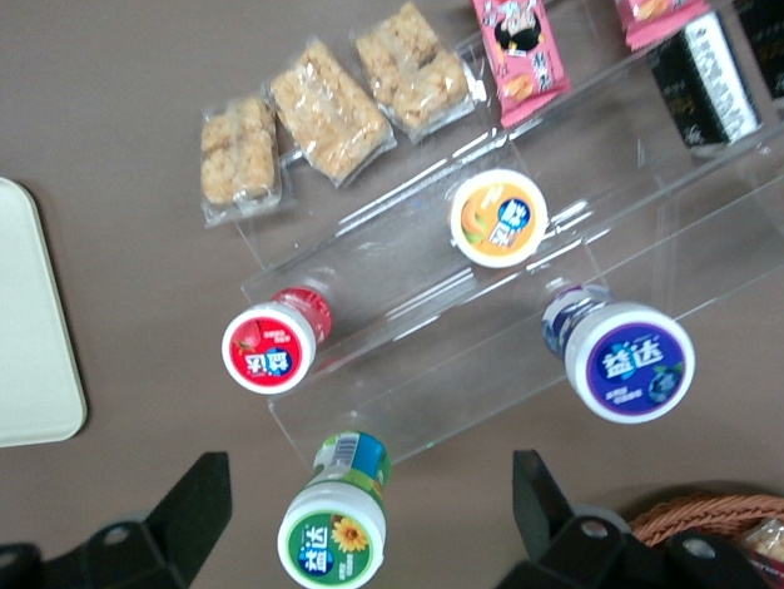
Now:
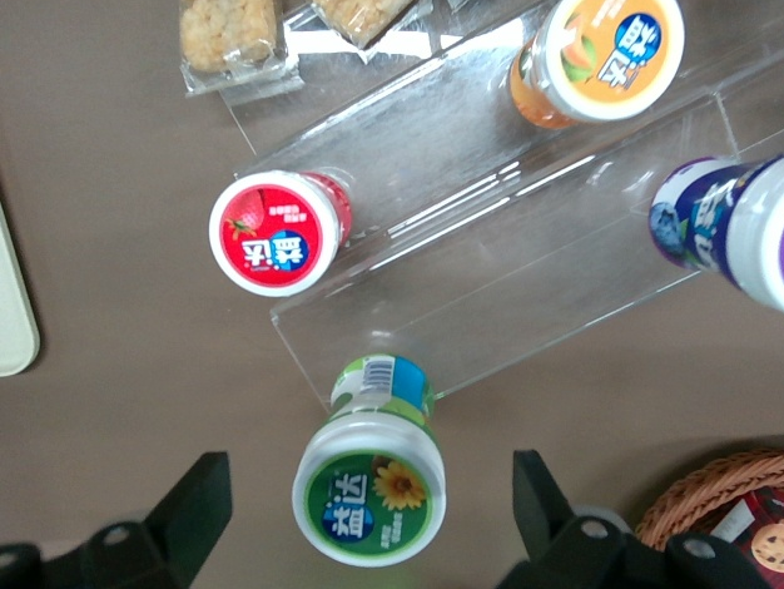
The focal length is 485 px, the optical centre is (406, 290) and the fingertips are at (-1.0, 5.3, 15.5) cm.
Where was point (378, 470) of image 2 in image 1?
[334, 524]
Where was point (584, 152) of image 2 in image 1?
[494, 279]
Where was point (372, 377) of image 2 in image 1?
[340, 452]
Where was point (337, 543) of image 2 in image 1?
[309, 576]
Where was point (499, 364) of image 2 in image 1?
[440, 436]
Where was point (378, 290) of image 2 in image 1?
[348, 381]
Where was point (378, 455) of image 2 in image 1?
[334, 514]
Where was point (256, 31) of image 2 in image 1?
[257, 178]
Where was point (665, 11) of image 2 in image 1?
[530, 196]
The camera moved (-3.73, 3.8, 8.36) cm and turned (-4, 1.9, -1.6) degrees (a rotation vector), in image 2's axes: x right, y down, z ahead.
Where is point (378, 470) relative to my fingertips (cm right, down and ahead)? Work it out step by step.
In image 1: (334, 524)
Lens distortion: small
Corrected for the turn = (334, 524) rotated by (4, -1.9, 1.6) degrees = (314, 482)
Disparity in x = 314 - 378 = -64 px
Pixels from centre = 314 - 406 = -92 px
Depth = (focal length · move right - pixels from centre · move ahead) / disparity = (485 · (-3.73) - (-92) · 8.36) / (-64) = (-1809.05 - (-769.12)) / (-64) = -1039.93 / (-64) = 16.2 cm
Right of the camera = (x - centre x) · depth / focal length = (378 - 406) · 16.2 / 485 = -0.9 cm
Down from the camera = (y - centre y) · depth / focal length = (470 - 290) · 16.2 / 485 = 6.0 cm
From the fingertips = (right, down, depth) - fingertips = (-0.9, 6.0, 16.2) - (-1.0, 5.3, 15.5) = (0.1, 0.7, 0.7) cm
Between the fingers? maybe
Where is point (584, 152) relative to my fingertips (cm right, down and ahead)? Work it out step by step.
In image 1: (494, 279)
Lens distortion: small
Corrected for the turn = (494, 279) rotated by (4, -1.9, 1.6) degrees = (479, 247)
Disparity in x = 479 - 584 = -105 px
Pixels from centre = 479 - 406 = 73 px
Depth = (focal length · move right - pixels from centre · move ahead) / disparity = (485 · (-3.73) - 73 · 8.36) / (-105) = (-1809.05 - 610.28) / (-105) = -2419.33 / (-105) = 23.0 cm
Right of the camera = (x - centre x) · depth / focal length = (584 - 406) · 23.0 / 485 = 8.4 cm
Down from the camera = (y - centre y) · depth / focal length = (152 - 290) · 23.0 / 485 = -6.5 cm
From the fingertips = (right, down, depth) - fingertips = (8.4, -6.5, 23.0) - (-1.0, 5.3, 15.5) = (9.4, -11.8, 7.5) cm
Between the fingers? no
